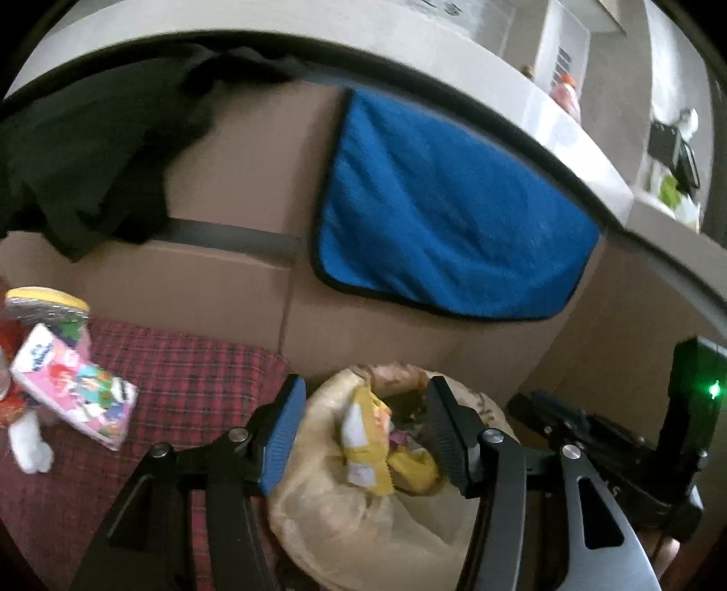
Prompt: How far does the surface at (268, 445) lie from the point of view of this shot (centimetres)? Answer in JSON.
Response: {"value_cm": 7.1}

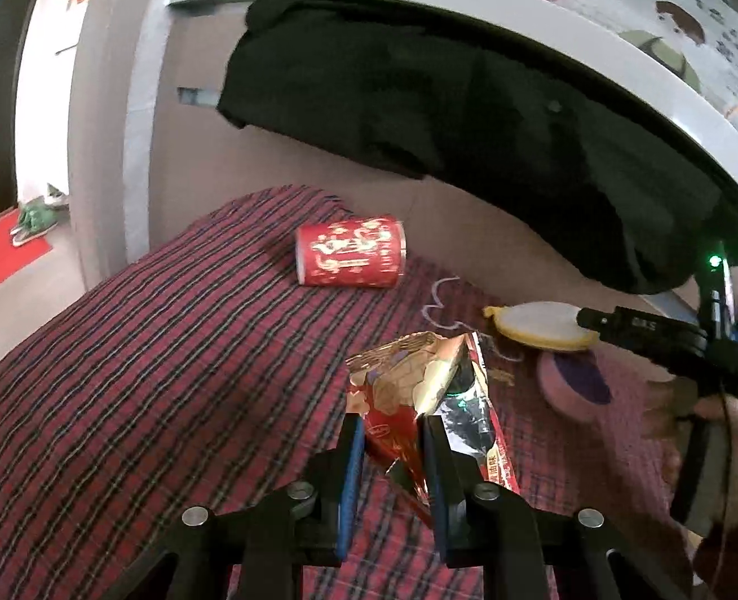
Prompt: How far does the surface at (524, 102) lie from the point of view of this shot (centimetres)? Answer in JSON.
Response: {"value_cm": 26.4}

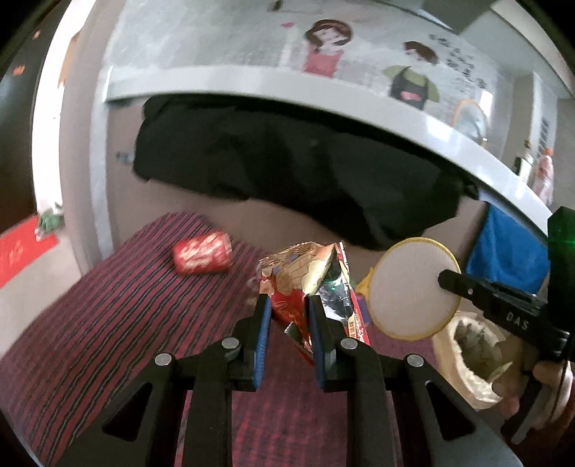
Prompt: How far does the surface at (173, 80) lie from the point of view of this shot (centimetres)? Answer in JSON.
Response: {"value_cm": 30.3}

